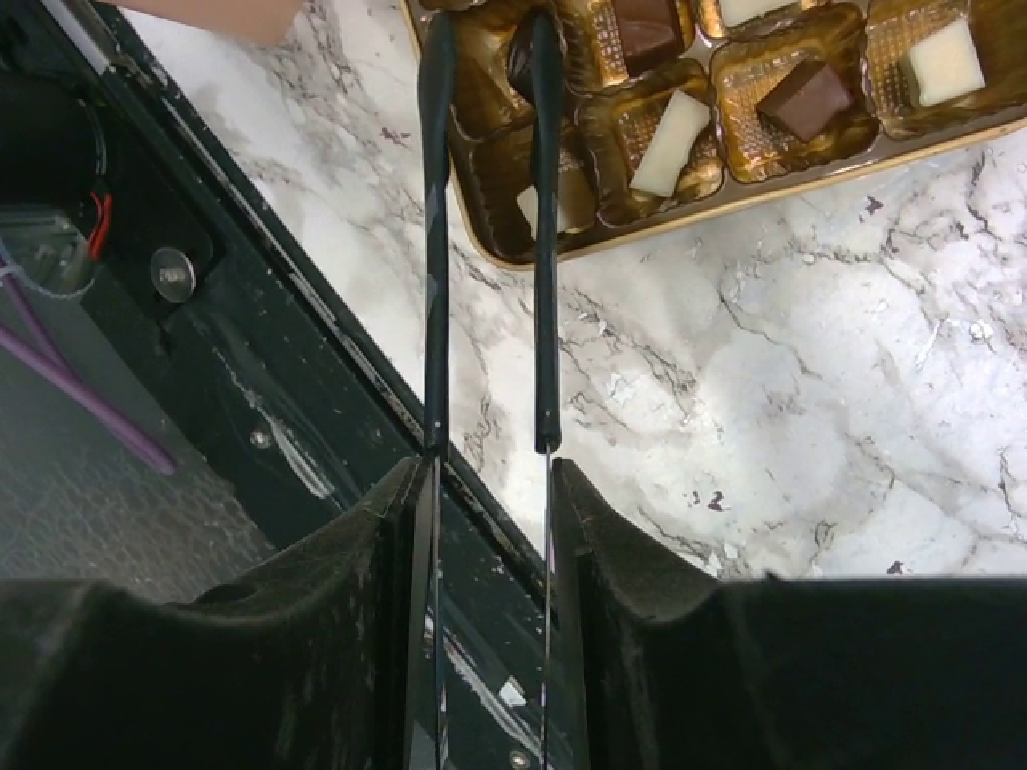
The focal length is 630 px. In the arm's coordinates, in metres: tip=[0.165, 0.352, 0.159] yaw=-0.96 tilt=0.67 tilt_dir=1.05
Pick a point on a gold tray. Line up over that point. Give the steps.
Gold tray: pixel (612, 135)
Where the gripper would land: (611, 350)
Offset right in the picture: about 0.004 m
Offset up in the picture: about 0.086 m
Picture right, in the arm's axes = (cos(yaw), sin(yaw)) = (cos(-0.96), sin(-0.96)) = (0.574, -0.819)
Picture up, in the arm's axes = (-sin(yaw), cos(yaw)) = (0.819, 0.574)
Move = offset right * picture right + offset up * picture up = 0.004 * (0.574, -0.819) + 0.086 * (0.819, 0.574) = (0.073, 0.046) m
Goal = tip + move = (0.165, 0.352) + (0.073, 0.046) = (0.238, 0.398) m
Distance to move = sqrt(0.073^2 + 0.046^2) = 0.086 m
Already lined up (within 0.02 m)? 0.086 >= 0.02, so no
